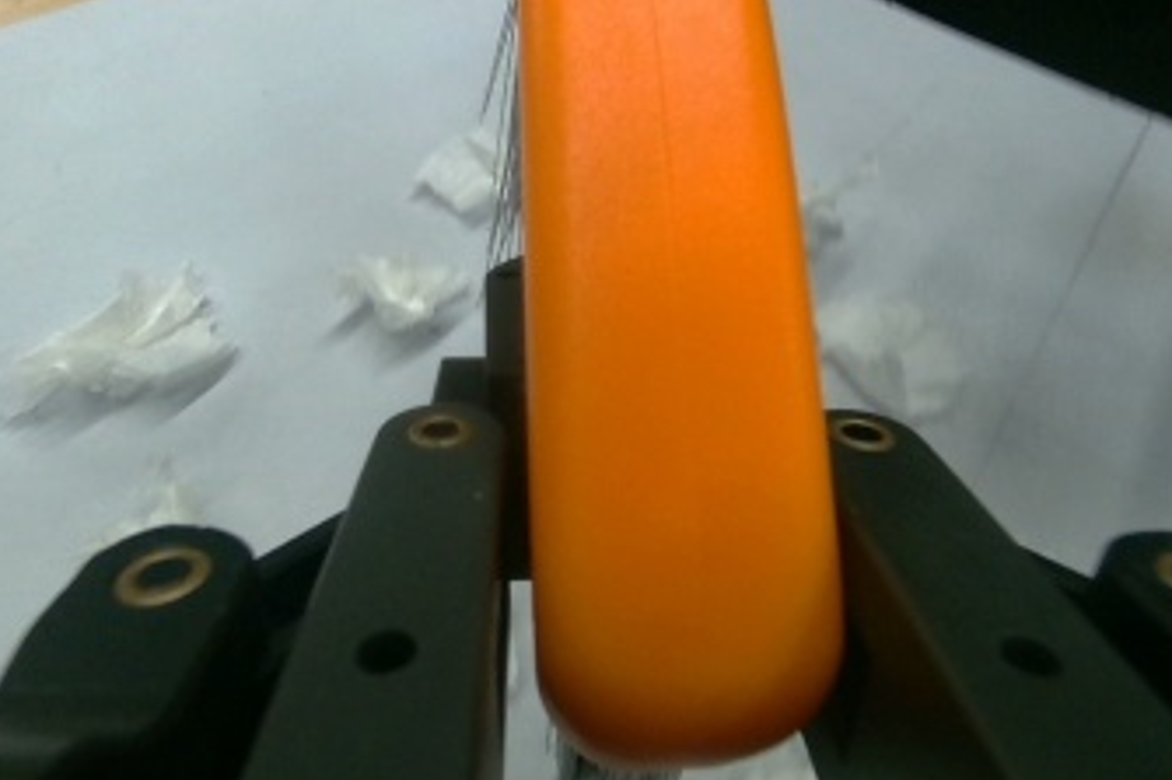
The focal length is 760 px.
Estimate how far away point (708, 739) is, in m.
0.066
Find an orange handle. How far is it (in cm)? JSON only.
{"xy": [673, 407], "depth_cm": 7.2}
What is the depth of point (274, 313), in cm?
23.5
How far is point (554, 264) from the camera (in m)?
0.077
